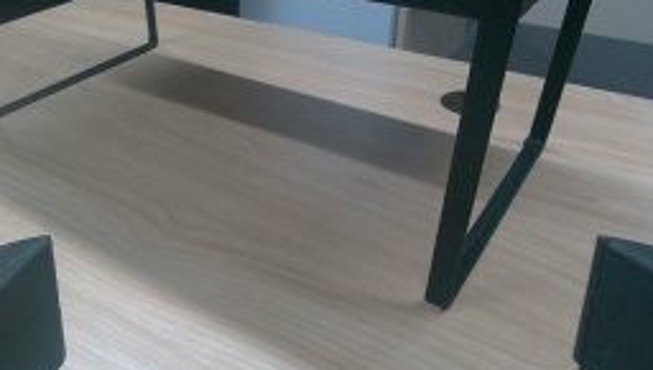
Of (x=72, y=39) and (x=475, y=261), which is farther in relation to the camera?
(x=72, y=39)

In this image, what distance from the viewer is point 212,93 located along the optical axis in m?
0.585

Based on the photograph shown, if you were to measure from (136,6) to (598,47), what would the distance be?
1.426m

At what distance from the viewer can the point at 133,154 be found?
47.8 cm

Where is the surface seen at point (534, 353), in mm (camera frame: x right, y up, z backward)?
(111, -91, -306)

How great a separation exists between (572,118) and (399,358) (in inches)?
13.79

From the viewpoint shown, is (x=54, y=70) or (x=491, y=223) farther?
(x=54, y=70)

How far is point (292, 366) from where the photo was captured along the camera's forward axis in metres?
0.292

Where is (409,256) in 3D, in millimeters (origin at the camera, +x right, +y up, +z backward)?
(53, -47, -370)

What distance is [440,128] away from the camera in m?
0.524

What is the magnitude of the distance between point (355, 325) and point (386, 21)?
1666mm

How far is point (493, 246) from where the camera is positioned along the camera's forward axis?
1.259 feet

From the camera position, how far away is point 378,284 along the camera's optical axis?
1.140 feet

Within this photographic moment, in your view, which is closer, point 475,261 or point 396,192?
point 475,261

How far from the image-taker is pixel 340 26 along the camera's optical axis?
6.278 feet

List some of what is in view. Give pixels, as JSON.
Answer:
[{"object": "rack leg", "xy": [480, 121]}]

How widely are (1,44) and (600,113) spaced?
0.725 meters

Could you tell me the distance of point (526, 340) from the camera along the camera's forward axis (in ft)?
1.031
